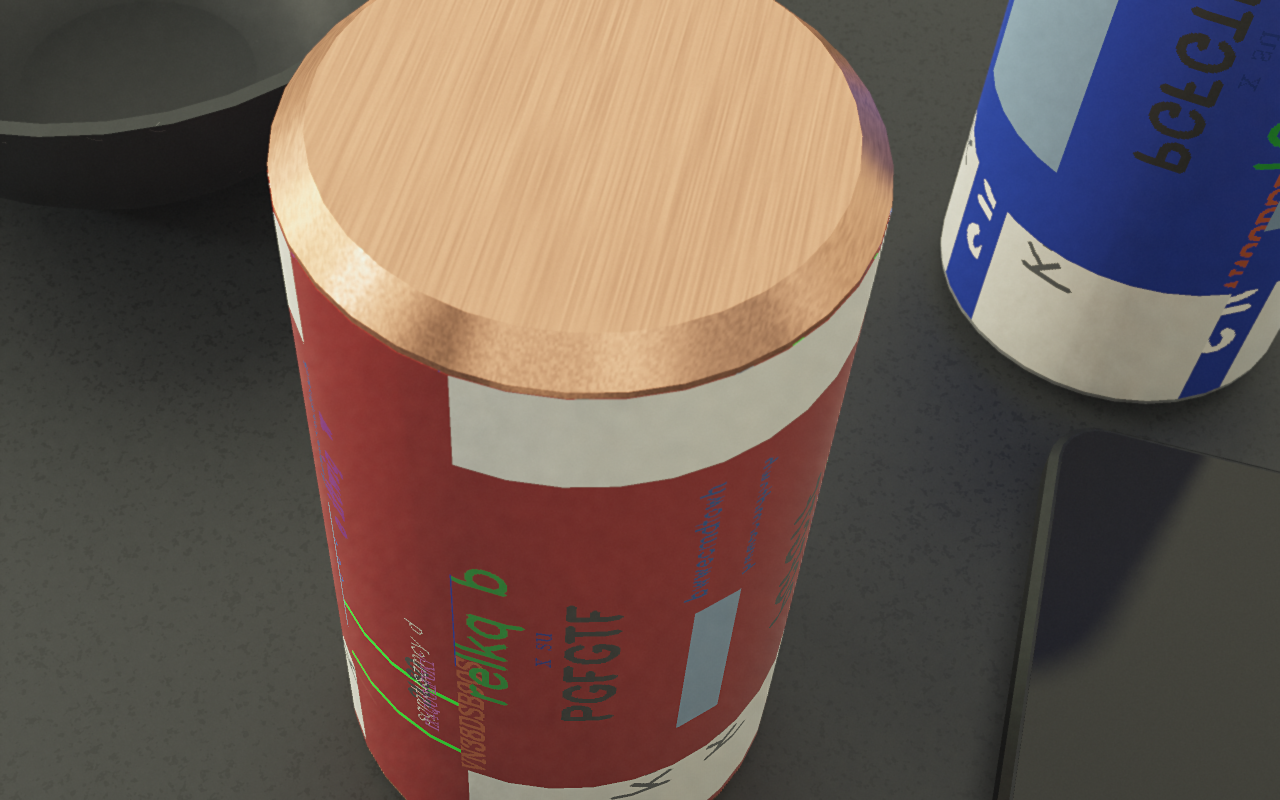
In this image, is the spot at pixel (489, 123) over 10cm away from the camera? Answer: yep
What depth does the camera see the can at (572, 371) at? Give it in cm. Answer: Around 15.9cm.
Under 10cm from the camera, the spot at pixel (454, 311)? Answer: nope
With the spot at pixel (369, 369) as zero, what's the depth of the spot at pixel (1225, 551)? Give it in cm. Answer: By about 11.7cm.
What's the spatial distance between the spot at pixel (369, 369) and the spot at pixel (942, 193)? Give it in cm. Answer: That's roughly 20.1cm.
Find the distance between the can at (572, 371) and the spot at pixel (320, 126). Give it in cm. Answer: The distance is about 3.9cm.
Please tell me the depth of the spot at pixel (942, 193) as seen from the camera. Give it in cm. Answer: 34.4cm or so.
